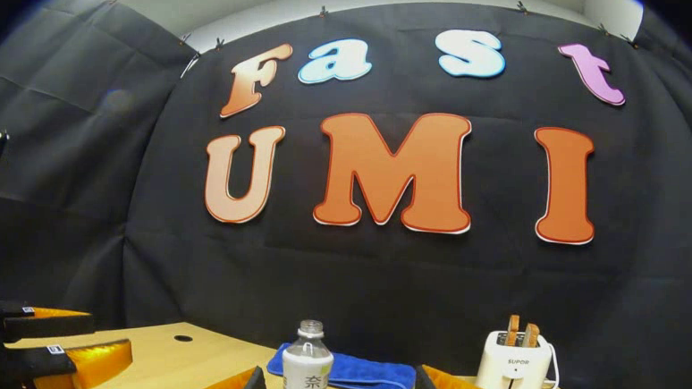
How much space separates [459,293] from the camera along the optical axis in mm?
503

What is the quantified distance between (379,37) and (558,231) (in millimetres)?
775

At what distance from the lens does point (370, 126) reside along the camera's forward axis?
65.6 cm

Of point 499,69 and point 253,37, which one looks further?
point 253,37

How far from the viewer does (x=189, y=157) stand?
2.833 ft

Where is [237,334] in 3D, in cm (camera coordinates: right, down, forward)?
(-29.7, 41.7, 64.1)

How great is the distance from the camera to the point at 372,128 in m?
0.654

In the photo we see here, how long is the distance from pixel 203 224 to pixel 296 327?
0.430 m

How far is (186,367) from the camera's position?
0.401 meters

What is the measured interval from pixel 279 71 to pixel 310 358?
0.917m

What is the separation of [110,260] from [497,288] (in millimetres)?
1153

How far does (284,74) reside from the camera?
837mm

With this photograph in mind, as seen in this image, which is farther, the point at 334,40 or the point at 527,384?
the point at 334,40

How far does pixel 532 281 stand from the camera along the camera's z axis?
45.8 centimetres

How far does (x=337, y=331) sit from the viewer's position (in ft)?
1.838

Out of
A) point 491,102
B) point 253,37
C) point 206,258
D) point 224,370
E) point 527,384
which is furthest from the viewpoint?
point 253,37

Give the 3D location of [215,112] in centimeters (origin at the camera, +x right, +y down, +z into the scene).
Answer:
(-44.7, -34.7, 89.5)

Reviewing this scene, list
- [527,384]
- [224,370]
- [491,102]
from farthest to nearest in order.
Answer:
[491,102]
[224,370]
[527,384]

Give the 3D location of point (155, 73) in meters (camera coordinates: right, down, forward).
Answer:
(-0.859, -0.700, 1.004)

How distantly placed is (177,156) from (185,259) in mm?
420

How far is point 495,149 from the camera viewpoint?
55.2 centimetres

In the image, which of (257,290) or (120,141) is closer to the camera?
(257,290)

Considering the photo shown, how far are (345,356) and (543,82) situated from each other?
2.968 ft
